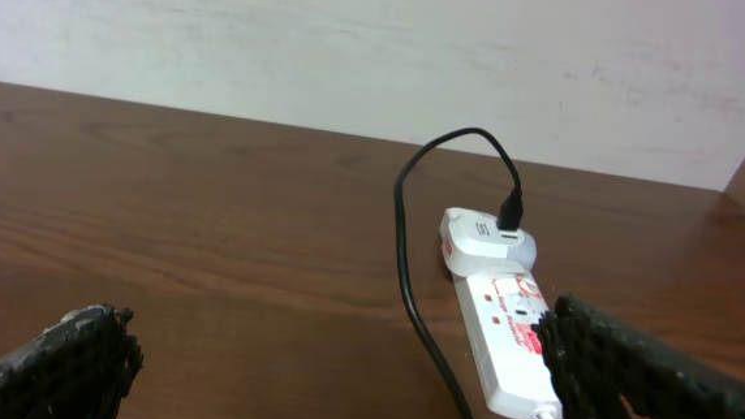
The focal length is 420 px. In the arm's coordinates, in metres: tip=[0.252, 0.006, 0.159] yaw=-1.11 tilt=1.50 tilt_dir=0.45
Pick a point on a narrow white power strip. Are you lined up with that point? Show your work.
Narrow white power strip: at (490, 254)
Where the gripper would land if lowered vertically: below the image
Gap right in the image ≈ 0.145 m
Gap up in the image ≈ 0.209 m
Image right, in the arm's axes = (cos(yaw), sin(yaw)) = (cos(-1.11), sin(-1.11)) = (0.445, -0.896)
Image up, in the arm's axes = (-sin(yaw), cos(yaw)) = (0.896, 0.445)
Move = gap right · image right + gap up · image up = 0.145 · (0.445, -0.896) + 0.209 · (0.896, 0.445) = (0.252, -0.037) m
Goal = tip + move = (0.252, 0.006) + (0.252, -0.037) = (0.504, -0.031) m
Length of the move = √(0.252² + (-0.037)²) = 0.255 m
Lined up (within 0.02 m)? 0.255 ≥ 0.02, so no
